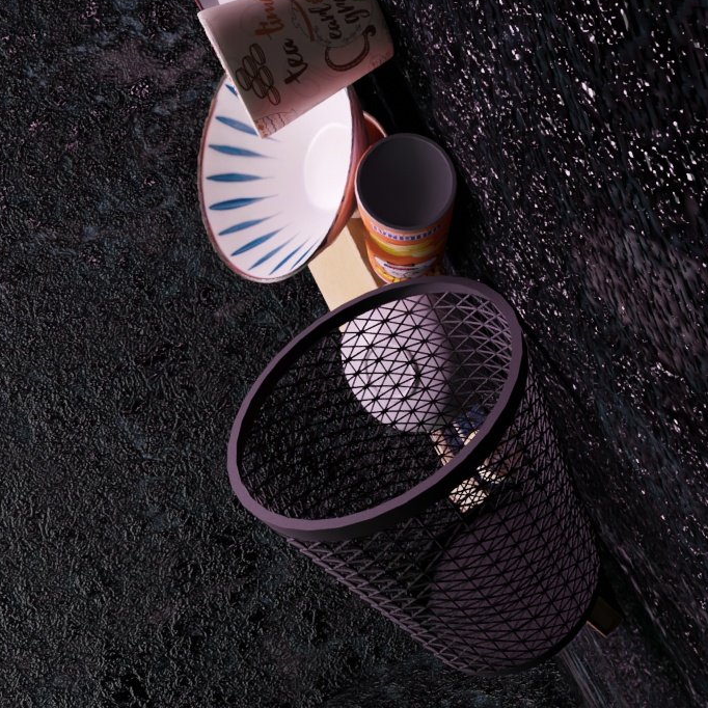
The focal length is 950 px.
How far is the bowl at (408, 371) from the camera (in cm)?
80.8
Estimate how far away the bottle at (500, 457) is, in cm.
95.2
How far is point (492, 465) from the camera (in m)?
1.18
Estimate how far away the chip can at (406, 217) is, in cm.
67.9
